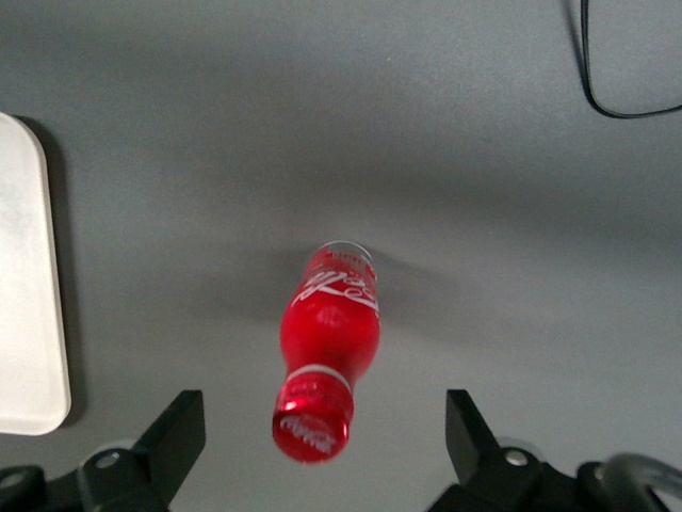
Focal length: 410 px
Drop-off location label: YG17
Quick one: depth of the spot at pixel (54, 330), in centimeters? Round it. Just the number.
33
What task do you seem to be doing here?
You seem to be getting ready to grasp the red item that sits ahead of your open gripper.
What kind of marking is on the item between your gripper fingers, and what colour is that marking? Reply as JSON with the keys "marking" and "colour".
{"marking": "cursive lettering", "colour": "white"}
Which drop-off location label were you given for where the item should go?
The drop-off location label is YG17.
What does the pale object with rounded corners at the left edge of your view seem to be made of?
It looks like it is made of smooth, hard plastic.
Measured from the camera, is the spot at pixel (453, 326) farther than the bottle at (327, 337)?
yes
